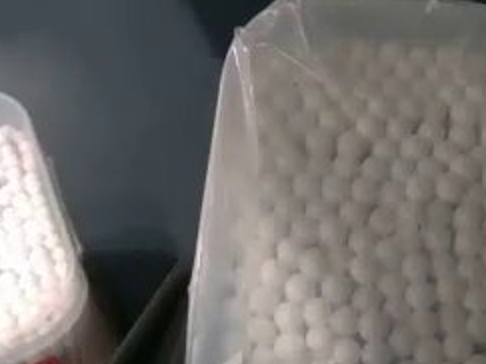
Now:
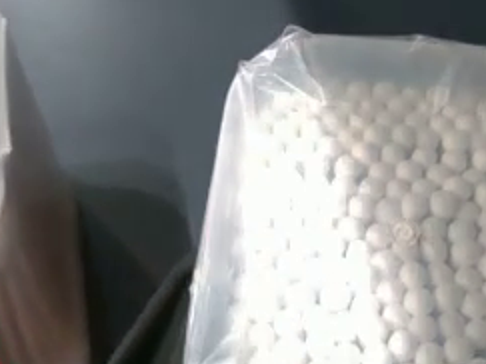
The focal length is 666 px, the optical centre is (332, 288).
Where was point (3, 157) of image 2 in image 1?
[79, 254]
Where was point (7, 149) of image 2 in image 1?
[79, 248]
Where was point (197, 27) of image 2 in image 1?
[159, 109]
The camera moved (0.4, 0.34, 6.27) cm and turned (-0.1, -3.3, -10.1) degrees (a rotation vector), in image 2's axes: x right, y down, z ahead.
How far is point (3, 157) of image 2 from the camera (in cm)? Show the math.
Same point in image 1: (79, 254)
Lens distortion: small
With the camera's turn undone = (79, 254) rotated by (0.1, 3.3, 10.1) degrees = (131, 214)
Disparity in x = 131 - 3 = 128 px
Pixels from centre = 131 - 332 = -201 px
Depth = (focal length × move right - pixels from centre × move ahead) / disparity = (666 × 0.4 - (-201) × 6.27) / 128 = (266.4 - (-1260.27)) / 128 = 1526.67 / 128 = 11.9 cm
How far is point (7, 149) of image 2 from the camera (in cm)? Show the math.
Same point in image 1: (79, 248)
Lens distortion: small
With the camera's turn undone = (79, 248) rotated by (0.1, 3.3, 10.1) degrees = (133, 208)
Disparity in x = 133 - 7 = 126 px
Pixels from centre = 133 - 332 = -199 px
Depth = (focal length × move right - pixels from centre × move ahead) / disparity = (666 × 0.4 - (-199) × 6.27) / 126 = (266.4 - (-1247.73)) / 126 = 1514.13 / 126 = 12.0 cm
